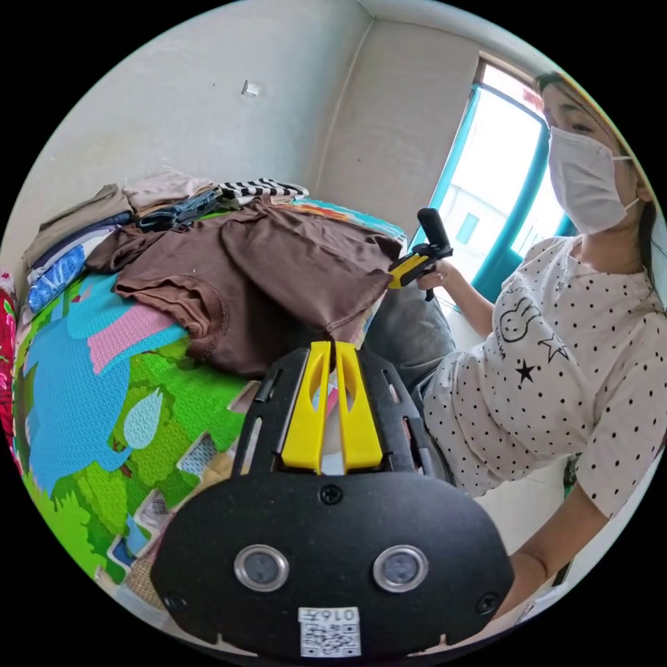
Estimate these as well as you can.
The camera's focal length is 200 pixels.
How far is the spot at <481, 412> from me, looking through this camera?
approximately 13.0 inches
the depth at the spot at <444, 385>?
approximately 17.9 inches
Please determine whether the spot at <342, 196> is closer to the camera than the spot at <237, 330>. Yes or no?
no
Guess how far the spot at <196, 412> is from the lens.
approximately 7.8 inches
